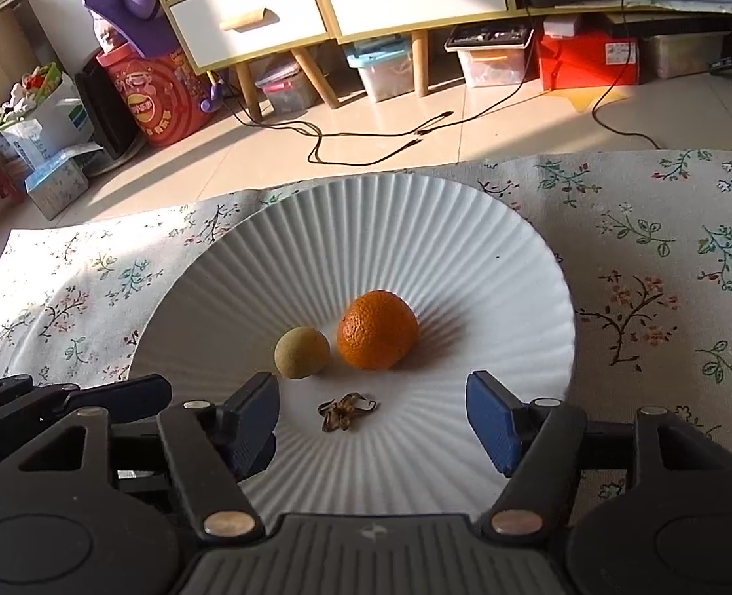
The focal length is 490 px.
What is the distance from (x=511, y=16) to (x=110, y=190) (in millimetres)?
1147

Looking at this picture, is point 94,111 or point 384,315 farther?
point 94,111

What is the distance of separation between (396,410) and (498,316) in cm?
6.1

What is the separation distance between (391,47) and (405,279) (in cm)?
93.3

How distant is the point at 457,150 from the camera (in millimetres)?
899

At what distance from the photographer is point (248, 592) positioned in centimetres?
4.6

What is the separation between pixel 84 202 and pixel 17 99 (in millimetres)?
466

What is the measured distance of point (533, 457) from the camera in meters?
0.07

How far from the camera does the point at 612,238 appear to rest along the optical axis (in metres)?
0.24

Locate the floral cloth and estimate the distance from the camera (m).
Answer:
(704, 268), 0.207 m

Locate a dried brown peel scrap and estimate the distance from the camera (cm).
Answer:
(345, 411), 22.0 cm

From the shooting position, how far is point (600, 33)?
0.81 meters

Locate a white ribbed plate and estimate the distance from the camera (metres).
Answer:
(442, 242), 0.241 metres

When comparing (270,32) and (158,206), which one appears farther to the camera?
(158,206)

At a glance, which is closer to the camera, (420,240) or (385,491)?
(385,491)

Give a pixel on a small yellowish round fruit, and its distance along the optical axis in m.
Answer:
(302,352), 0.226 m

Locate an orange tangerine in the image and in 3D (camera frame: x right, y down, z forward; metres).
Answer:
[378,329], at (0.005, 0.014, 0.213)

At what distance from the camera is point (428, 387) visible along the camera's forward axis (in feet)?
0.70

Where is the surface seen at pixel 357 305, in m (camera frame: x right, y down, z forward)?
(-0.004, 0.003, 0.219)

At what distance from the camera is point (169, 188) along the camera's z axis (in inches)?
44.61

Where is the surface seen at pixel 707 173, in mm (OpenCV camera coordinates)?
(209, -72, 237)

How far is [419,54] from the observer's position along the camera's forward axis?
979mm
